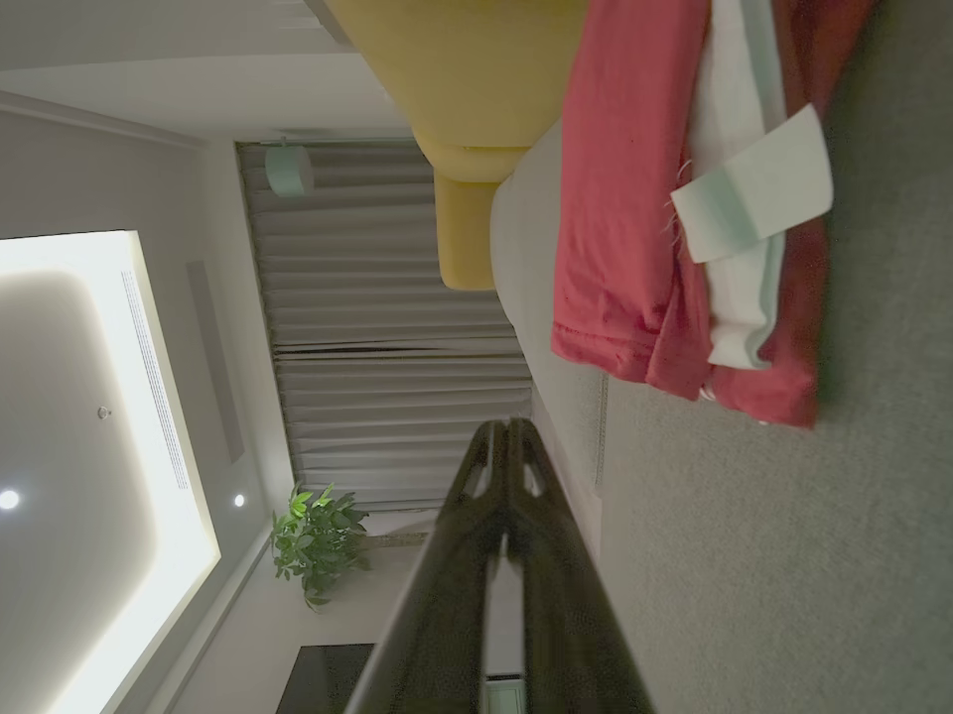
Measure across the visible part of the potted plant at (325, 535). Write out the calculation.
Actual span ≈ 76.1 cm
Edge pixels: (276, 576), (358, 509)
Span in the image = √((358 - 276)² + (576 - 509)²) = 106 px
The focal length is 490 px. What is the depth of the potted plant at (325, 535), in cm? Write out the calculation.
Distance from the camera = focal length · actual span / span in the image = 490 · 76.1 / 106 = 351.8 cm
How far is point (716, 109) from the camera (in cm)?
14.4
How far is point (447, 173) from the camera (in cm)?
225.3
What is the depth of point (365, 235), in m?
3.521
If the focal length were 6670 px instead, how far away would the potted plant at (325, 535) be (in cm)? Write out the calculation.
Distance from the camera = focal length · actual span / span in the image = 6670 · 76.1 / 106 = 4788.6 cm
